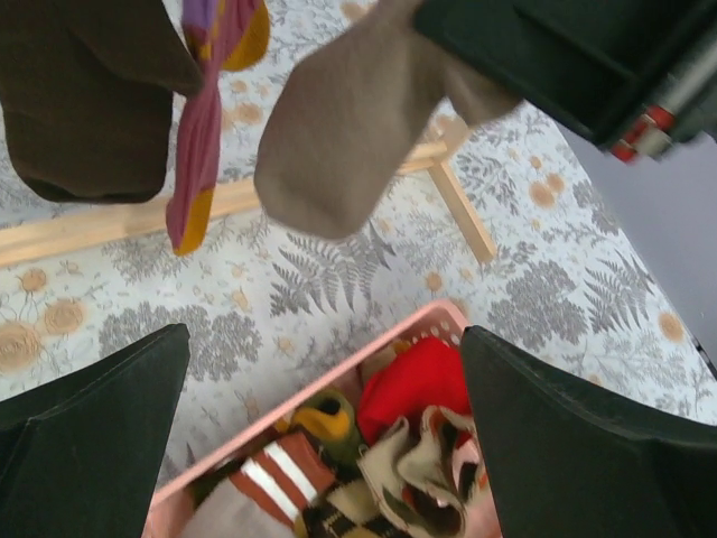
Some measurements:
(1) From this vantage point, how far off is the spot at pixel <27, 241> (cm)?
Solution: 34.6 centimeters
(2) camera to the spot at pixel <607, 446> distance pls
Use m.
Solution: 0.074 meters
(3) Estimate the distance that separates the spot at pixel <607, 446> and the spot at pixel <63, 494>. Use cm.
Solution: 8.8 centimeters
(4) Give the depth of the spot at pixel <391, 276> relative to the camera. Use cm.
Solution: 50.8 centimeters
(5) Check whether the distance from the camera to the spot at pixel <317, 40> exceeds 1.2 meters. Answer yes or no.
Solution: No
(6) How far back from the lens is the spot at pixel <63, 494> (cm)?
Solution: 7.7 centimeters
